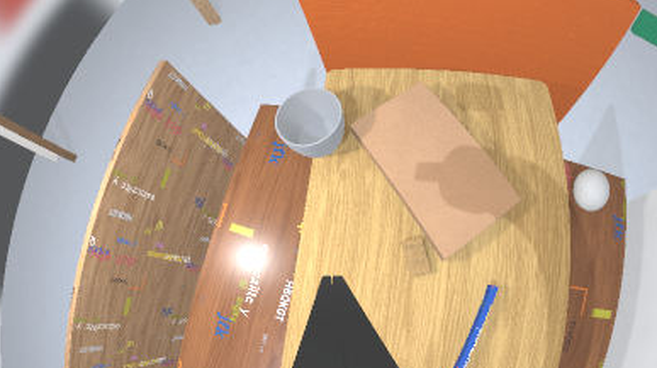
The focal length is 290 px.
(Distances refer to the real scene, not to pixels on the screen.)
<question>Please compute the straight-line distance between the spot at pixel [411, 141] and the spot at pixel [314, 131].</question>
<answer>Roughly 0.17 metres.</answer>
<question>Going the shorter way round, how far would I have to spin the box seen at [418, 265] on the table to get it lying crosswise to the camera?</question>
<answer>Roughly 78°.</answer>
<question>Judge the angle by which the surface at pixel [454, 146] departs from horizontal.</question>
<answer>Roughly 0°.</answer>
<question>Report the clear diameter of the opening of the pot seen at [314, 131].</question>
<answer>Roughly 0.10 metres.</answer>
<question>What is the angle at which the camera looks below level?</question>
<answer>Roughly 67°.</answer>
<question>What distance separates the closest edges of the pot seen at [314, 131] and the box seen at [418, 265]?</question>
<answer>Roughly 0.18 metres.</answer>
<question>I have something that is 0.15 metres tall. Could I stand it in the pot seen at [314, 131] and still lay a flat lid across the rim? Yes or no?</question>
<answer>No.</answer>
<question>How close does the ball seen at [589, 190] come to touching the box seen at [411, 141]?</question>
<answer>Roughly 0.11 metres.</answer>
